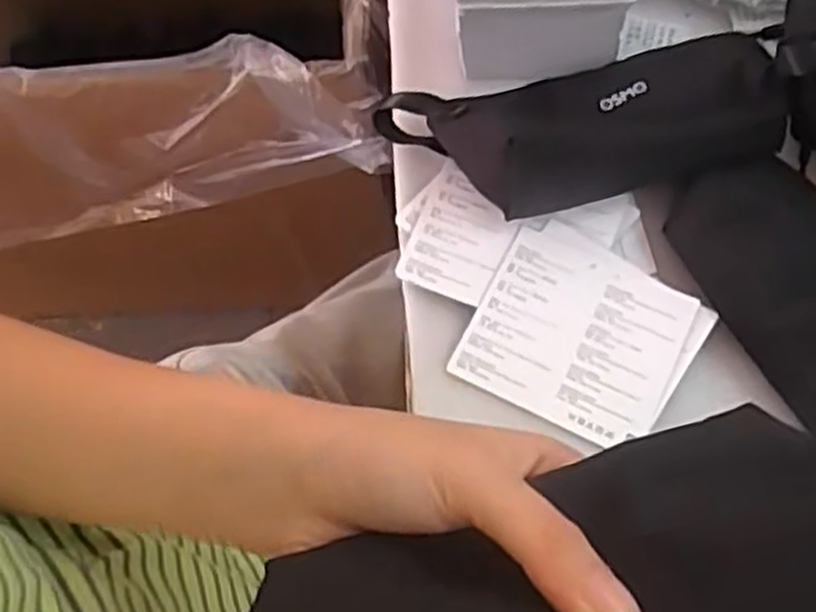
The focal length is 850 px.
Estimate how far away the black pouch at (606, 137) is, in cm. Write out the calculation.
Edge pixels: (384, 138), (777, 67)
Physical size ≈ 21.1 cm
Size in the image = √((777 − 384)² + (138 − 67)²) = 399 px
Depth = focal length × physical size ÷ size in the image = 850 × 21.1 ÷ 399 = 44.9 cm
